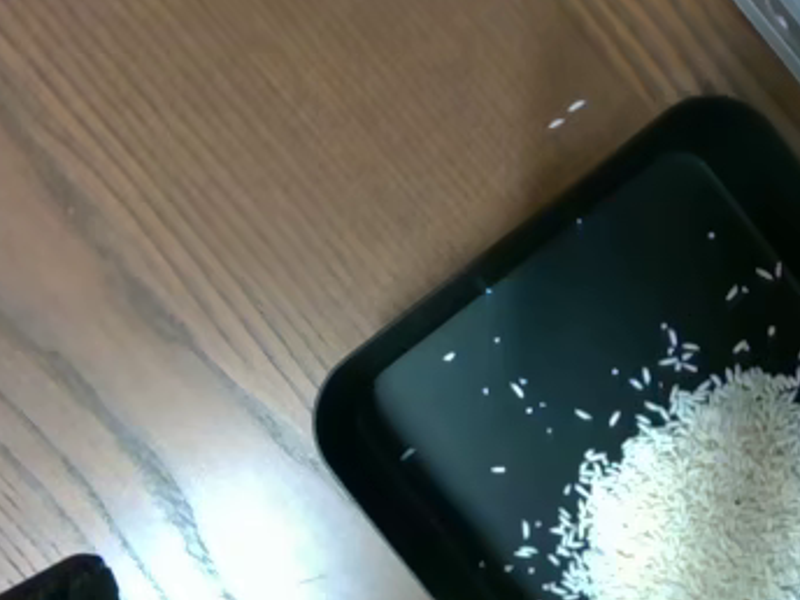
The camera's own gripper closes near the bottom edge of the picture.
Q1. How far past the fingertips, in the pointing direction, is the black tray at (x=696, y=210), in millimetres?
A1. 209

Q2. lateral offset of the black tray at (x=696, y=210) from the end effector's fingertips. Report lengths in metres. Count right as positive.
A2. 0.086

